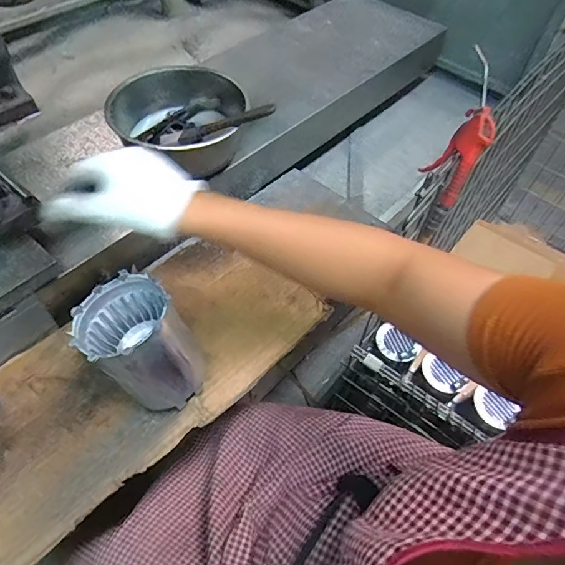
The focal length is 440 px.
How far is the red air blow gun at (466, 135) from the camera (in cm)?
62.0
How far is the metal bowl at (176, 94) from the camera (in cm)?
63.3
